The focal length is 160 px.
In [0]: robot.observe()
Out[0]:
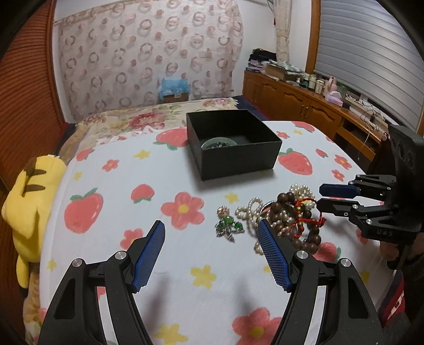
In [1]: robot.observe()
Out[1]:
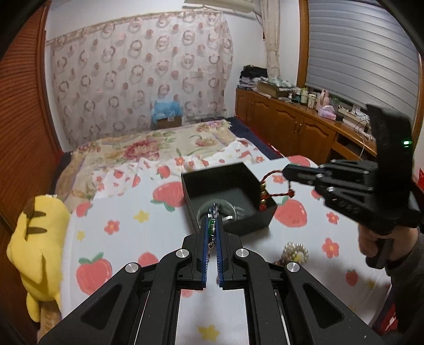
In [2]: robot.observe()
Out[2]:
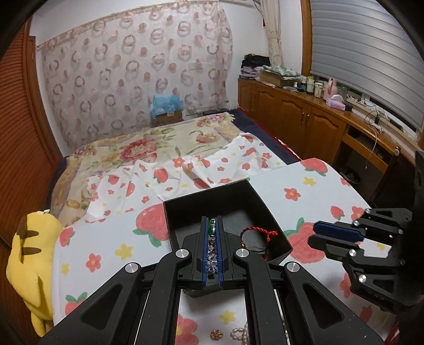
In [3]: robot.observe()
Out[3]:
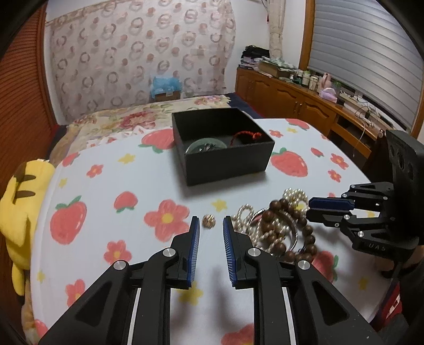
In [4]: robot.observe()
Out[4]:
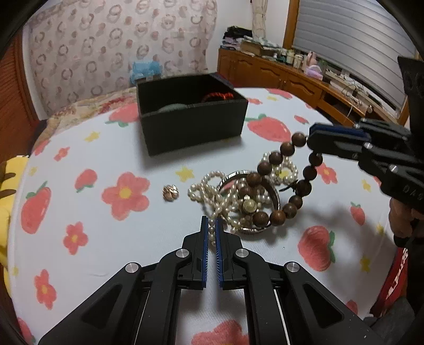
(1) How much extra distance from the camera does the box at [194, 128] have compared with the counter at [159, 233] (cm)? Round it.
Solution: Estimated 5 centimeters.
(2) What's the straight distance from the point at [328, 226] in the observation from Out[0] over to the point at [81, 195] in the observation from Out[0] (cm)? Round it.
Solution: Close to 39 centimeters.
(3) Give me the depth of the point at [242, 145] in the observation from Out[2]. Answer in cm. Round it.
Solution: Approximately 87 centimeters.
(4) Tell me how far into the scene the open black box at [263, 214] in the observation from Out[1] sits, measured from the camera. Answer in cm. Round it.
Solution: 24 centimeters.
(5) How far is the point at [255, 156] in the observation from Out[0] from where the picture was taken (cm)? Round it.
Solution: Somewhere near 23 centimeters.
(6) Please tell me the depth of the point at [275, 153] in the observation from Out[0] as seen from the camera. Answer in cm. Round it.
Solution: Roughly 24 centimeters.
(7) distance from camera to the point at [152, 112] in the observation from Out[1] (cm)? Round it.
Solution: Roughly 181 centimeters.
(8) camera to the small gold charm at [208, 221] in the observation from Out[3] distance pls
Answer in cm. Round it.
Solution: Approximately 18 centimeters.
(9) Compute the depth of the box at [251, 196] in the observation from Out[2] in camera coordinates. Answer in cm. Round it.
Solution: 23 centimeters or so.
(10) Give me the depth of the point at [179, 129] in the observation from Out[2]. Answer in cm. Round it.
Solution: 115 centimeters or so.
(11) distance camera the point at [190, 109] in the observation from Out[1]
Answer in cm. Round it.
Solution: Approximately 197 centimeters.
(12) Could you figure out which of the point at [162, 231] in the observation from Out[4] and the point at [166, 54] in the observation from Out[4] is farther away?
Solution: The point at [166, 54] in the observation from Out[4] is further away.
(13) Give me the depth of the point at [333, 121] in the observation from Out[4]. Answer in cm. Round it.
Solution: Roughly 95 centimeters.
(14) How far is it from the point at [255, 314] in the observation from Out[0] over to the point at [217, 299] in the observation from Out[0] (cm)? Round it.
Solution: I'd say 4 centimeters.
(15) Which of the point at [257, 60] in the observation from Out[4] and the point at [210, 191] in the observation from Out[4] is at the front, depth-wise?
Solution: It looks like the point at [210, 191] in the observation from Out[4] is nearer.
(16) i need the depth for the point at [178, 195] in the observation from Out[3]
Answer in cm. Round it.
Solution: The point at [178, 195] in the observation from Out[3] sits about 21 centimeters away.
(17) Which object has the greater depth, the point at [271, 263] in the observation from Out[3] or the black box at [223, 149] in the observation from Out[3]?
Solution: I think the black box at [223, 149] in the observation from Out[3].
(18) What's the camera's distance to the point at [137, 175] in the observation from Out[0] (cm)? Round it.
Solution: The point at [137, 175] in the observation from Out[0] sits about 24 centimeters away.
